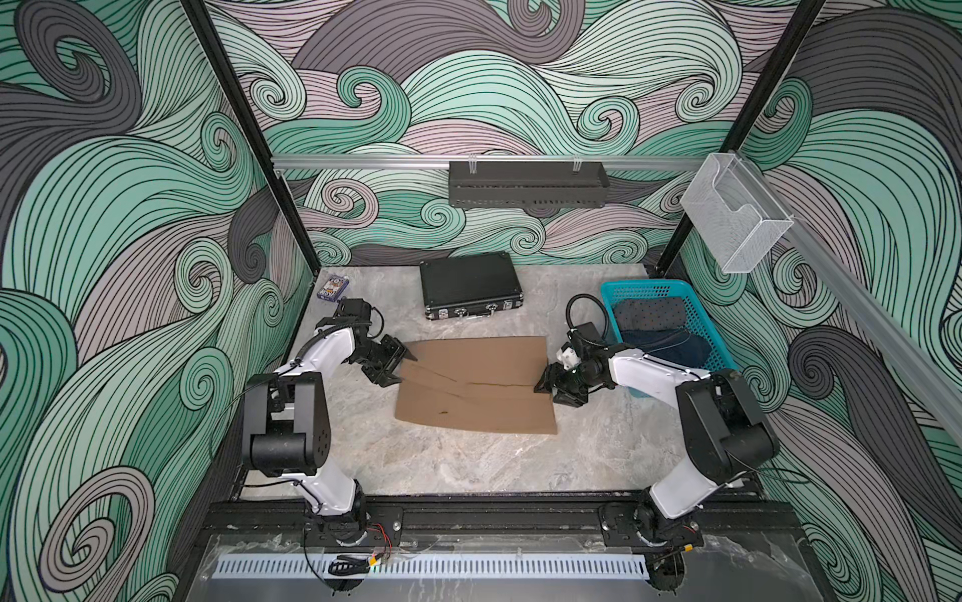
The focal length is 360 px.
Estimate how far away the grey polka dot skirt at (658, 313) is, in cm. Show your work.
Actual size ≈ 15.1 cm
Edge pixels: (631, 313), (686, 313)
Size in pixels = 686 − 631 = 55 px
Distance from the camera = focal length × actual size ÷ size in pixels = 360 × 15.1 ÷ 55 = 98.8 cm
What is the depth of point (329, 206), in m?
1.11
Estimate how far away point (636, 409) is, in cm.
92.1
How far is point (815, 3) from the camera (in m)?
0.71
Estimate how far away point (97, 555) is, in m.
0.55
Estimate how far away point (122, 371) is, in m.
0.59
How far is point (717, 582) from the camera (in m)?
0.70
